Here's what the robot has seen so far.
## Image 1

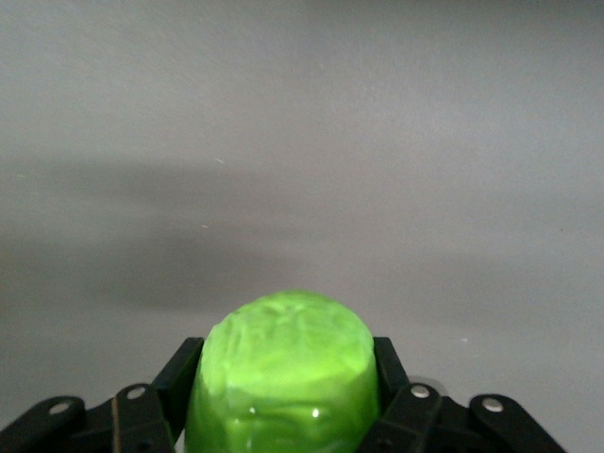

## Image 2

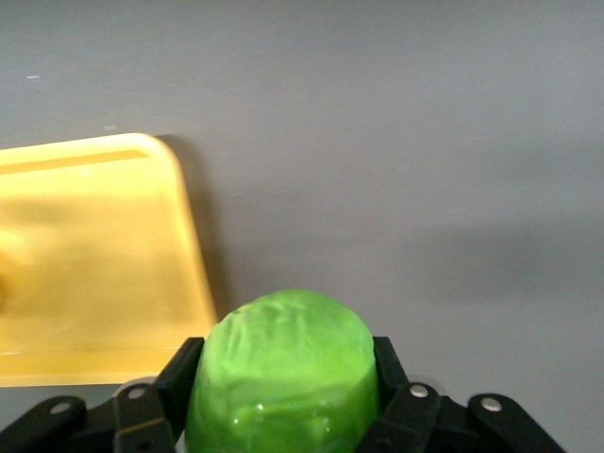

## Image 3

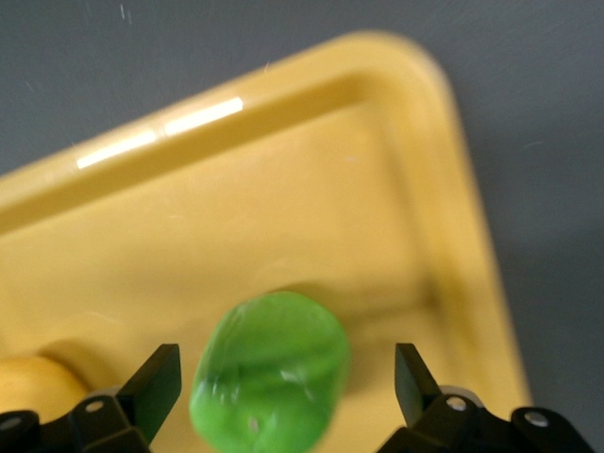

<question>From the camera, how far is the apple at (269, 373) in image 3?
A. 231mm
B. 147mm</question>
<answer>B</answer>
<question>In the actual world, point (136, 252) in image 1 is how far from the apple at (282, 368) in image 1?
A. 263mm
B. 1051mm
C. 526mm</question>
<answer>A</answer>
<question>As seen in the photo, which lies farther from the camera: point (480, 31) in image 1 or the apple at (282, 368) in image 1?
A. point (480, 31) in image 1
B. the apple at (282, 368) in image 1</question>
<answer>A</answer>
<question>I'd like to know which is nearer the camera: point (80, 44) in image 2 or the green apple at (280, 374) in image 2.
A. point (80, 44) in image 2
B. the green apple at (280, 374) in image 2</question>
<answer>B</answer>
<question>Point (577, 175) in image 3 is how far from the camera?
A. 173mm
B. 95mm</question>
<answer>A</answer>
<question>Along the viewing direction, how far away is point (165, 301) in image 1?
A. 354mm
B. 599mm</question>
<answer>A</answer>
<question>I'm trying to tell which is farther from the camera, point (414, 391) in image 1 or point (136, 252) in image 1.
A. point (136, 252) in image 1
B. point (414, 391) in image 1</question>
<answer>A</answer>
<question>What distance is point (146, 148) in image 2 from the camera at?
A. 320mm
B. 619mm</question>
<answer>A</answer>
